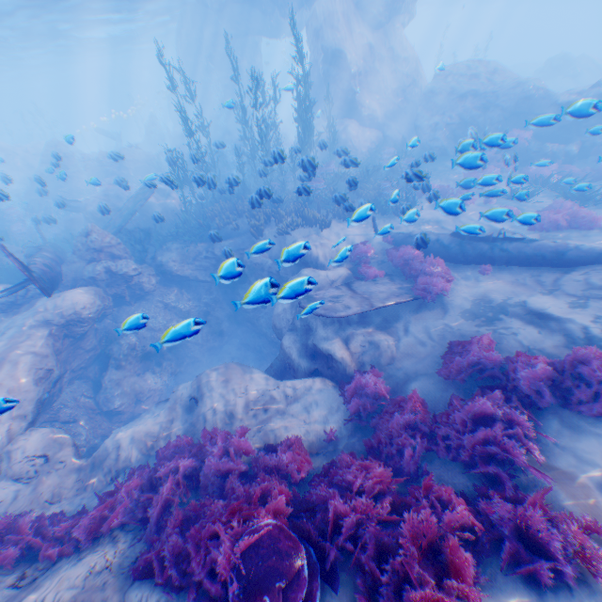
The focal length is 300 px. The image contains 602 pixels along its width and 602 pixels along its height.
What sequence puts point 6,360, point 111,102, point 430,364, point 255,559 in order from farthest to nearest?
point 111,102 > point 6,360 > point 430,364 > point 255,559

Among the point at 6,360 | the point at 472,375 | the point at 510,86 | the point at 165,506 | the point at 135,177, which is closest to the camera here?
the point at 165,506

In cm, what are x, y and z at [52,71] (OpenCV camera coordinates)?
(-4389, -4057, 5309)

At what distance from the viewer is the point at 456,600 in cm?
315

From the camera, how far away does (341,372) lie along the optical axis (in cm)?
866

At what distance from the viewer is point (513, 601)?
3500 millimetres

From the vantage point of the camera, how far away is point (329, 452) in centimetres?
641

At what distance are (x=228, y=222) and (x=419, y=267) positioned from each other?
9696 millimetres

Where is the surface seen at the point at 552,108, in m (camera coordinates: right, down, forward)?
(14.09, -10.77, 16.86)

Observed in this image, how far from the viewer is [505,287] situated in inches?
345

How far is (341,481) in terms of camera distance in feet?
16.0

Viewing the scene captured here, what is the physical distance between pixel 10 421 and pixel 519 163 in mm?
24668

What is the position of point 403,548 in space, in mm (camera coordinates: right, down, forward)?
(1252, 3012, 3658)

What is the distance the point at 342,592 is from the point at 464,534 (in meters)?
1.71

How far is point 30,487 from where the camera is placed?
22.5 feet

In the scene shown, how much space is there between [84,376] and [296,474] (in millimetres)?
10798

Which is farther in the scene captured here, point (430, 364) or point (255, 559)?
point (430, 364)

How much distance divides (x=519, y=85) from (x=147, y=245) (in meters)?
23.8

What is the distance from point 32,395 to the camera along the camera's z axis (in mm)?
8461

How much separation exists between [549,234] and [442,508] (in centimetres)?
1136

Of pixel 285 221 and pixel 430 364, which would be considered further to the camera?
pixel 285 221

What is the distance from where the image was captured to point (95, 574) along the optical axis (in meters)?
4.40
